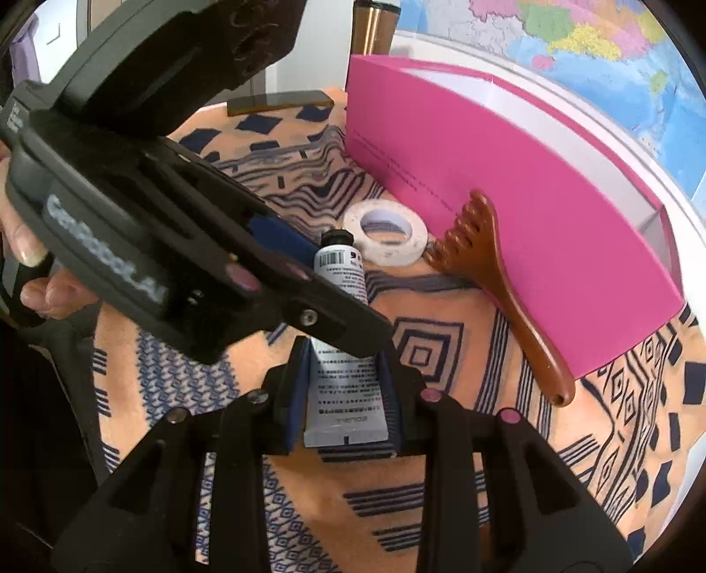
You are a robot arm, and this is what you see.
Can the camera see the black cap right now?
Yep

Compare the depth of the surface at (400, 354) and the surface at (433, 302). Which is farther?
surface at (433, 302)

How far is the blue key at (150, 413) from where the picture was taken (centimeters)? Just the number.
Not in view

Find the distance between the open pink box at (521, 194) and the camera. Measure in centimeters. Just the number.
11.6

Does the surface at (509, 234) fall at a range of less than 7cm from the camera?
Nope

Between the surface at (233, 169) and the brown wooden comb at (490, 264), which is nearer the lens?
brown wooden comb at (490, 264)

Estimate the distance from the camera to the white tape roll at (386, 235). Measure in centimeters. Just the number.
19.1

